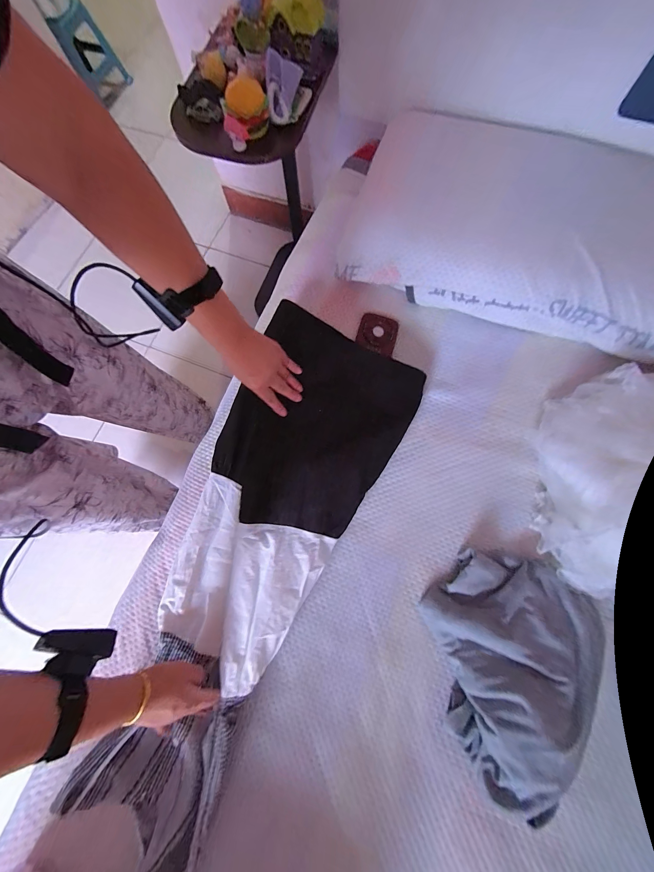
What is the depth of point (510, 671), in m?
0.42
